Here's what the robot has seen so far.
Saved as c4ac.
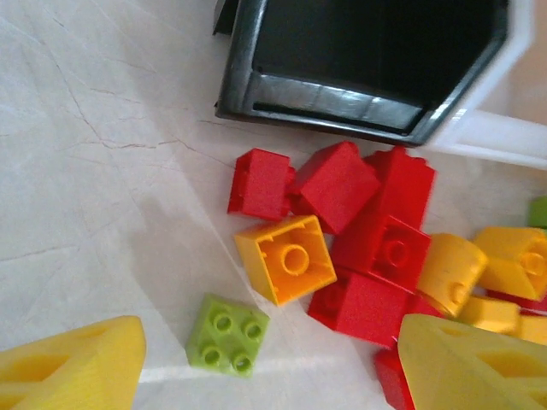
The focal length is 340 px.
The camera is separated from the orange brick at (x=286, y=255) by 15.7cm.
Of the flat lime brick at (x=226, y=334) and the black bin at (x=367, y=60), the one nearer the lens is the flat lime brick.
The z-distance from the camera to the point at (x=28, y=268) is 15.1cm.
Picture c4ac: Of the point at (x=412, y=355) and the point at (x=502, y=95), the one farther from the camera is the point at (x=502, y=95).
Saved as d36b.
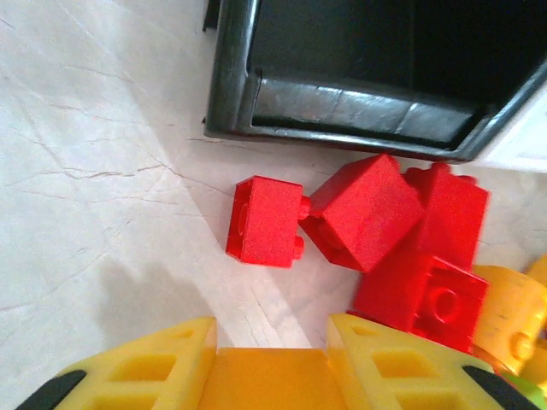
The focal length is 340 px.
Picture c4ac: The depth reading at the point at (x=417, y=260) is 17.5cm.
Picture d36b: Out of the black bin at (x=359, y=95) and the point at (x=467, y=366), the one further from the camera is the black bin at (x=359, y=95).
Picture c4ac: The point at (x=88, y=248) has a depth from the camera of 15.9cm.
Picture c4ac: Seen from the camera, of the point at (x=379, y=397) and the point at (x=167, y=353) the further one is the point at (x=379, y=397).
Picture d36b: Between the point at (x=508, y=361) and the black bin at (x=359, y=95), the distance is 14.1cm.
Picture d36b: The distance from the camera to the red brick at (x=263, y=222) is 11.9cm.
